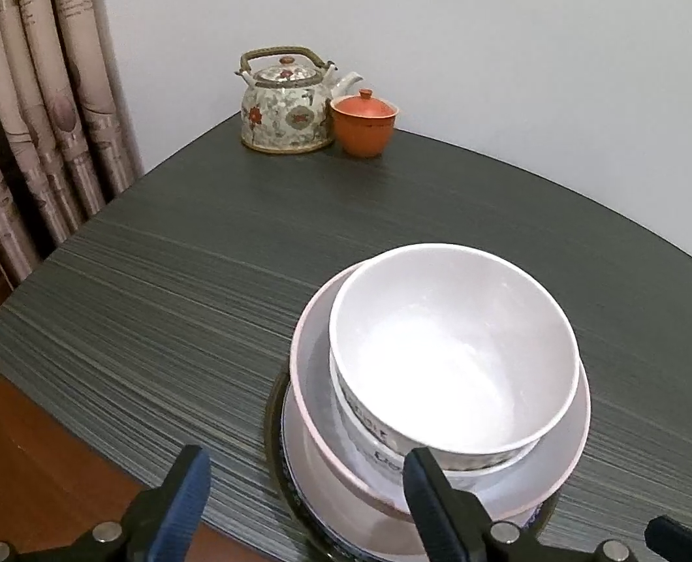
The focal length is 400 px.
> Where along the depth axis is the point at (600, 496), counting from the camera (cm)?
22
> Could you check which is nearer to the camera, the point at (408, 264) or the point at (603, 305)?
point at (408, 264)
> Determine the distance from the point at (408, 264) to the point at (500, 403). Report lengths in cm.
8
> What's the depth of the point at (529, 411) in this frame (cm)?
17
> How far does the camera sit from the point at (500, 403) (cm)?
18
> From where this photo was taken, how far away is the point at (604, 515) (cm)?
21
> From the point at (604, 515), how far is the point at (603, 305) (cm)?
23
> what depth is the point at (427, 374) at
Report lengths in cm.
19
